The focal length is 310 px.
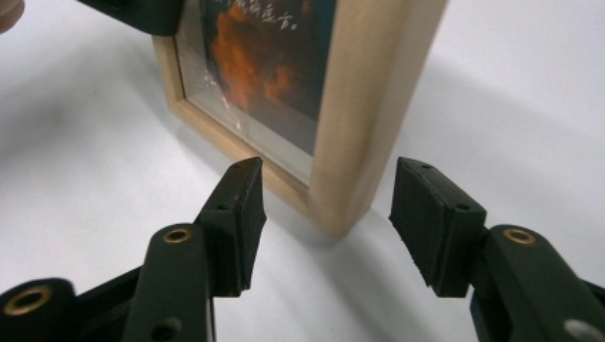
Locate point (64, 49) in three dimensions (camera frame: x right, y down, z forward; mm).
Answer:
(-185, -95, 241)

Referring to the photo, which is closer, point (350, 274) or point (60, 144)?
point (350, 274)

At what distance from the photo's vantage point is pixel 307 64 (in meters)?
0.088

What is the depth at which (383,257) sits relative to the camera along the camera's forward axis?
0.130 m

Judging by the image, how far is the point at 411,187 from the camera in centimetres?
8.6

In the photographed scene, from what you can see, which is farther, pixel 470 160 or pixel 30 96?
pixel 30 96

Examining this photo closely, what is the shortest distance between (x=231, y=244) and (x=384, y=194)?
0.296ft

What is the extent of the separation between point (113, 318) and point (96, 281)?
0.111 meters

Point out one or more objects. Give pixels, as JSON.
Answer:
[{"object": "glossy glass pane", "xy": [264, 64]}]

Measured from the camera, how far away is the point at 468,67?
165 mm

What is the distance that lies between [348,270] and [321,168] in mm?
56

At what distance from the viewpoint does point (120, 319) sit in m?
0.061

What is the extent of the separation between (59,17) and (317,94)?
292 millimetres

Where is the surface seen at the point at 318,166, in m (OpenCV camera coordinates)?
(0.005, -0.001, 0.096)

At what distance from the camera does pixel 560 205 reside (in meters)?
0.126

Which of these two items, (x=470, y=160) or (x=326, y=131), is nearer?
(x=326, y=131)

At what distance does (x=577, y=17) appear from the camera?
167 millimetres

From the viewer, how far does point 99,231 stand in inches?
6.39
